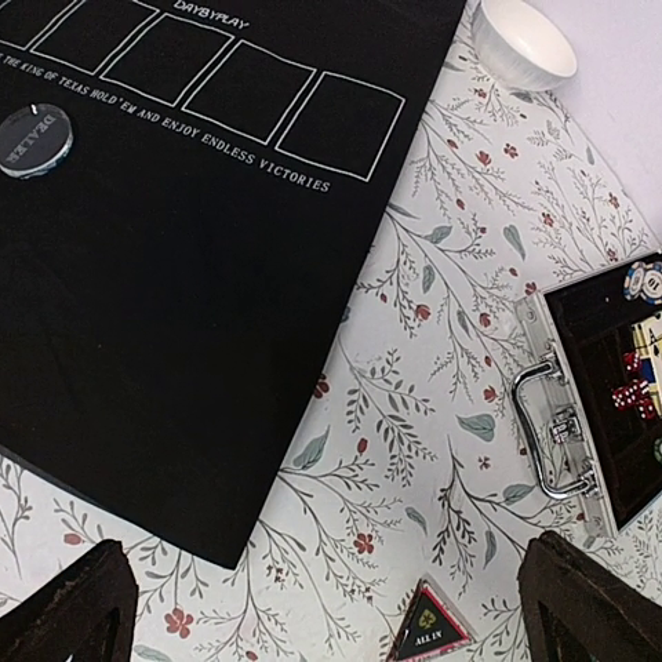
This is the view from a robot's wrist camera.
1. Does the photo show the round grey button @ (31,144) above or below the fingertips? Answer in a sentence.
In the photo, the round grey button @ (31,144) is above the fingertips.
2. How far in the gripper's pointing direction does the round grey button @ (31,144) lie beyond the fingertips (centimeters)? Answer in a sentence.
The approach depth from the fingertips to the round grey button @ (31,144) is about 23.4 cm.
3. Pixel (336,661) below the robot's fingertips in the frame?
Yes.
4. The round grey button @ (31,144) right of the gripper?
no
